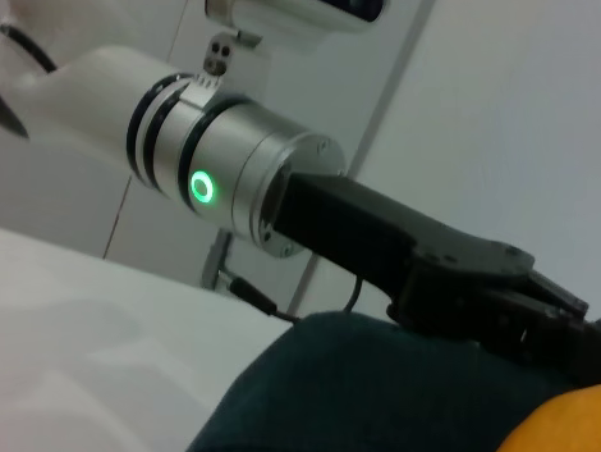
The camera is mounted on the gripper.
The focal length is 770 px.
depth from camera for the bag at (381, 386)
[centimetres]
25.4
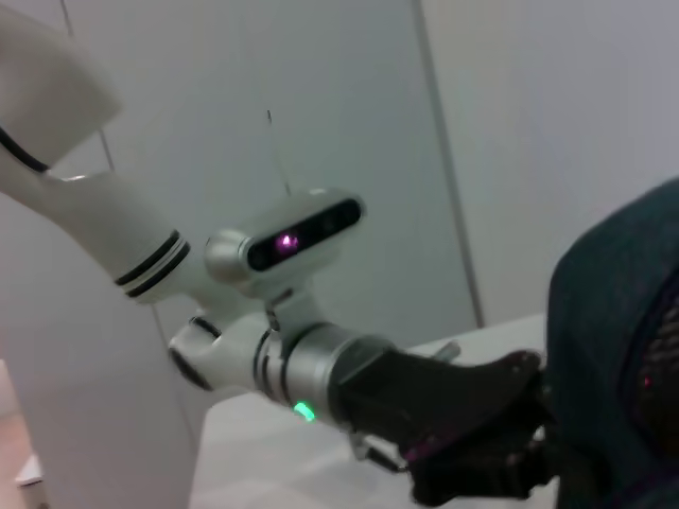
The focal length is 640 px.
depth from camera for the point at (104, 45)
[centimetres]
131.0
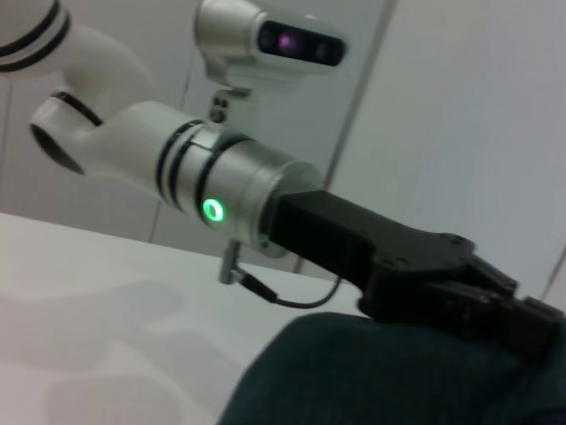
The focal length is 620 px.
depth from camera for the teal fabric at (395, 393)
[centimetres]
26.7
